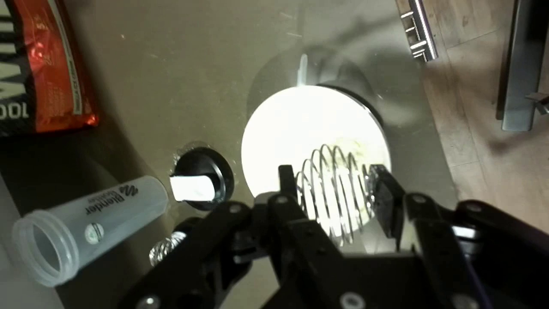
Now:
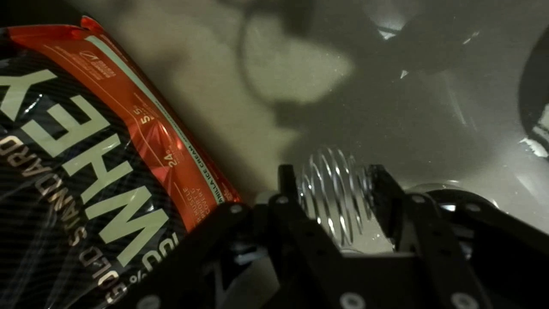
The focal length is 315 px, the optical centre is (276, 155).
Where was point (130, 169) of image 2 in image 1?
[12, 50]
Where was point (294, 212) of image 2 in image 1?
on the gripper
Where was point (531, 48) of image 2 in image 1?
[255, 76]
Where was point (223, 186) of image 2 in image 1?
[86, 99]
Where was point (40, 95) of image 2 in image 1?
out of view
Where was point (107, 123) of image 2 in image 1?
[8, 14]
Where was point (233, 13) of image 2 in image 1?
out of view
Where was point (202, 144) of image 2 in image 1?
[84, 66]
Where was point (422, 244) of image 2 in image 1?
on the gripper
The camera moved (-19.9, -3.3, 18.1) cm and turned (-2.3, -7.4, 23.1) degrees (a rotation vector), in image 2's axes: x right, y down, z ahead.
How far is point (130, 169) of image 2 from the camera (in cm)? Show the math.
Match in image 1: (12, 50)
Lens distortion: small
Without the rotation = (12, 50) rotated by (2.3, 7.4, -23.1) degrees = (53, 142)
Parallax in x = 53 - 130 = -77 px
Pixels from centre = 53 - 276 = -223 px
Depth = (focal length * move right - pixels from centre * move ahead) / parallax = (315 * (-19.9) - (-223) * 18.1) / (-77) = (-6268.5 - (-4036.3)) / (-77) = -2232.2 / (-77) = 29.0 cm
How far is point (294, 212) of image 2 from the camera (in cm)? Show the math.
Match in image 1: it moves with the camera, so can't triangulate
Depth by eye ≈ 11.7 cm
